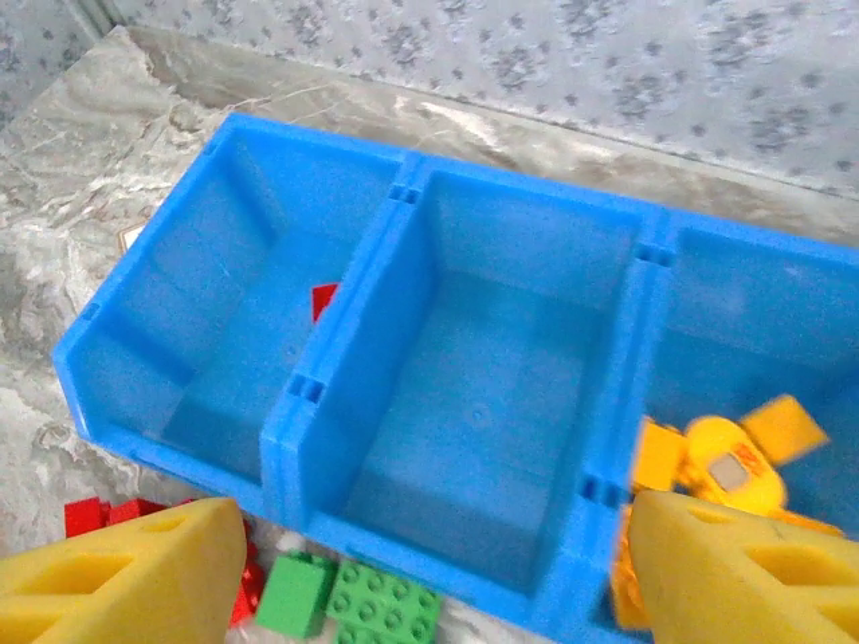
Q1. Hooking the red lego at (87, 513) and towing it leftward across the picture would take it which way, toward the centre or away from the centre?
A1. Away from the centre

Q2. An arm moving in from the image's left side grabs the first object it reaches horizontally. Which is it, the red lego at (87, 513) or the green block at (299, 582)?
A2. The red lego

Q3. To back off from the green block at (299, 582), should the gripper head right or left in the camera's view?
A3. Right

